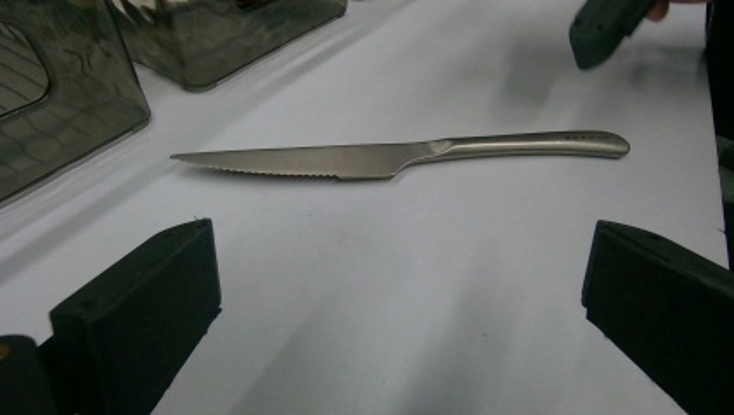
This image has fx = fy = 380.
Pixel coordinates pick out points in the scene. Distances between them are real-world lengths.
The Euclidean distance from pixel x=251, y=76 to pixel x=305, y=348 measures 0.16 m.
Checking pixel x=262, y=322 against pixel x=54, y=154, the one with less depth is pixel x=262, y=322.
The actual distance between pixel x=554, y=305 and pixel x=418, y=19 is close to 0.24 m.
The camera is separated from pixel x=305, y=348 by 0.12 m.
